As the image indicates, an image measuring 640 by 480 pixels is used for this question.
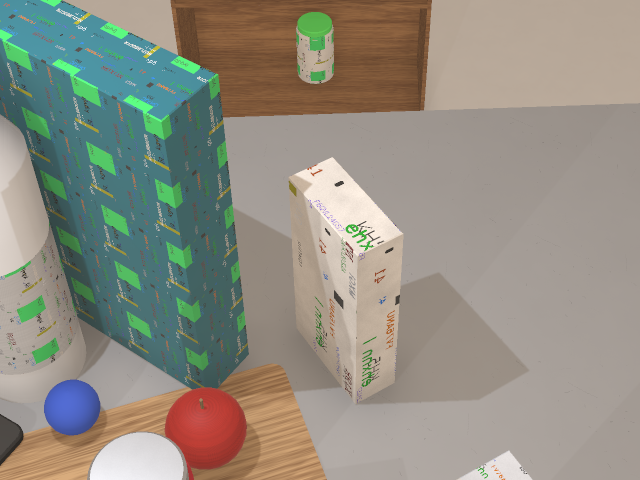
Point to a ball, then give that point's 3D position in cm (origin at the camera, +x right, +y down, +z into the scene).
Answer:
[72,407], at (-18.8, 12.7, 83.6)

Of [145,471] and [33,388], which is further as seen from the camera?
[33,388]

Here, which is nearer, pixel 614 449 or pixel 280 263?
pixel 614 449

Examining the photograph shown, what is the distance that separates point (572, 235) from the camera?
99.7 centimetres

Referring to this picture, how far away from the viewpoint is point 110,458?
69.9 cm

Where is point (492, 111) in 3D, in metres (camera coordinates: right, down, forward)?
(0.173, -0.129, 1.109)

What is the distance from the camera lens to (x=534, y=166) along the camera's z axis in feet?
3.47

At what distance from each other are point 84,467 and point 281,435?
15.3 centimetres

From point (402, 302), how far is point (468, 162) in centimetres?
18.5

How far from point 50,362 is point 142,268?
0.409 ft

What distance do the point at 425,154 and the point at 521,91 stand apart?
1544mm

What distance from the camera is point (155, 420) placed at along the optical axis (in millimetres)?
873

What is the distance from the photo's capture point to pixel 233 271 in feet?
2.71

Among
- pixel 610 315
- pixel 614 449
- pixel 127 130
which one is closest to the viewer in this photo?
pixel 127 130

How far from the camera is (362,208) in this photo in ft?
2.54

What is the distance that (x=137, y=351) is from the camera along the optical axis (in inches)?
35.82

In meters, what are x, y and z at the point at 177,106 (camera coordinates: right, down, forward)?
(-0.086, -0.081, 0.670)

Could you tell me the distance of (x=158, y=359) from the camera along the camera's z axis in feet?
2.93
